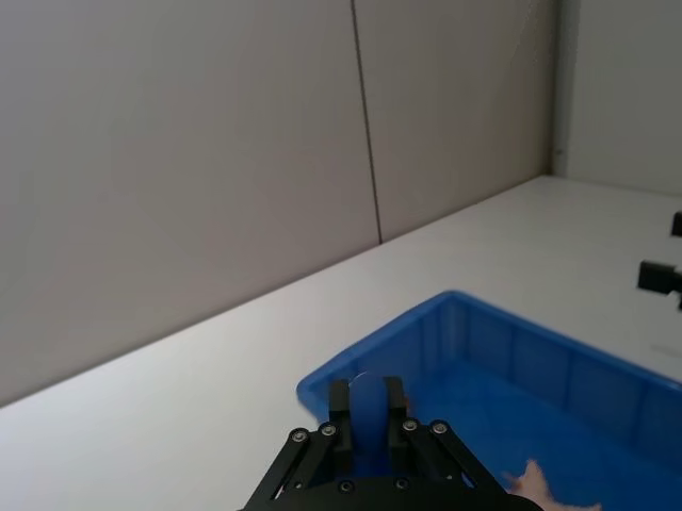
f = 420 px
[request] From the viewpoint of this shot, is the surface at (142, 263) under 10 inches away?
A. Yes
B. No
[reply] B. No
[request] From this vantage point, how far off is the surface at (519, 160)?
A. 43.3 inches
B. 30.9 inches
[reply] B. 30.9 inches
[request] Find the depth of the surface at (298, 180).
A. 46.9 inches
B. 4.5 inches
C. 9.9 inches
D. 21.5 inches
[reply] D. 21.5 inches
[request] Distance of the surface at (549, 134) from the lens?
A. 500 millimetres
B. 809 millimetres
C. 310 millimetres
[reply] B. 809 millimetres
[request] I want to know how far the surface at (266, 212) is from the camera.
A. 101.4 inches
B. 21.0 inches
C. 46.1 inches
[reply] B. 21.0 inches
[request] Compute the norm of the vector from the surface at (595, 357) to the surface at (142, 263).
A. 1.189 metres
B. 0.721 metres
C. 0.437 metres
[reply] C. 0.437 metres
